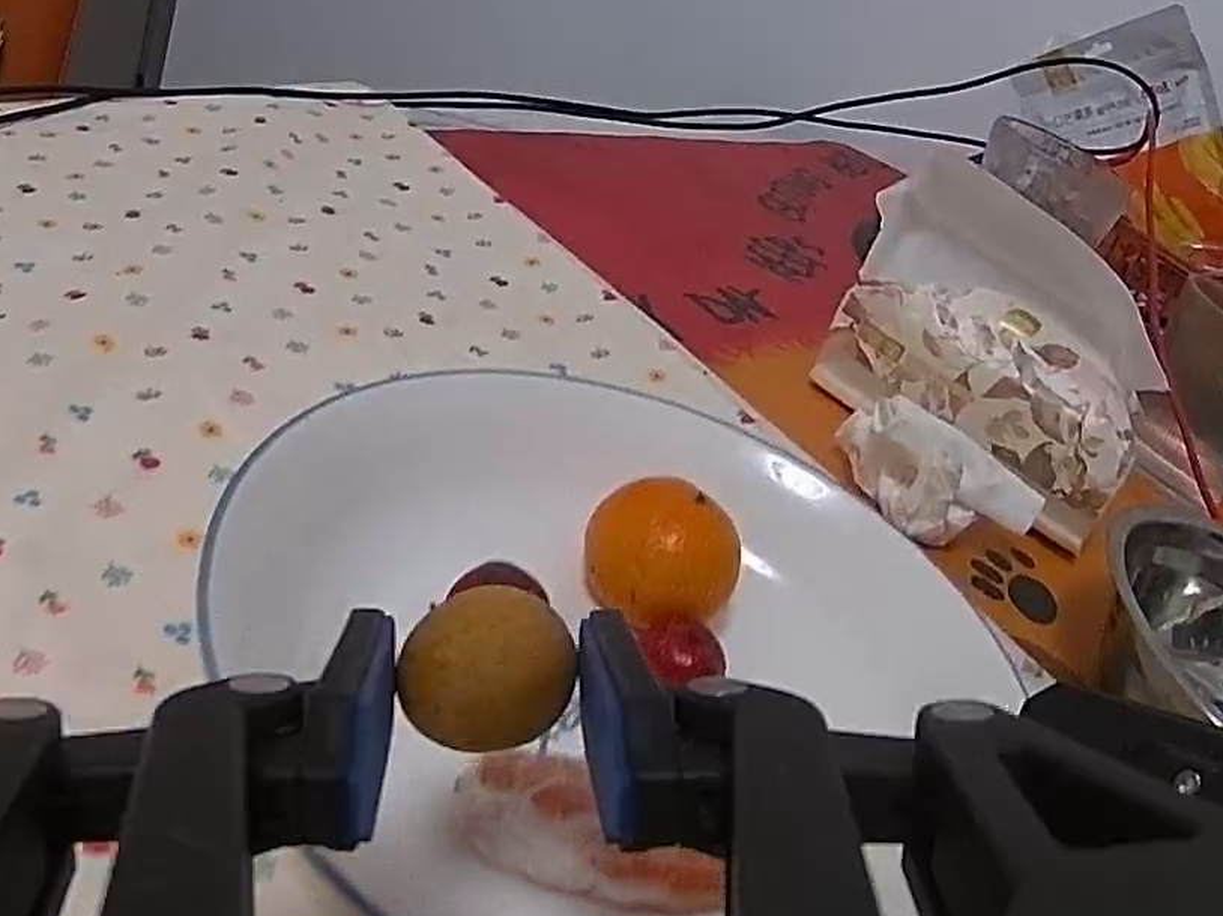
Could you check which is nearer to the camera, the brown round fruit @ (490, 659) or the small orange @ (666, 551)?
the brown round fruit
How wide is the small orange @ (666, 551), so I know how far to open the claw?
about 4 centimeters
closer to camera: the white plate or the steel bowl?
the white plate
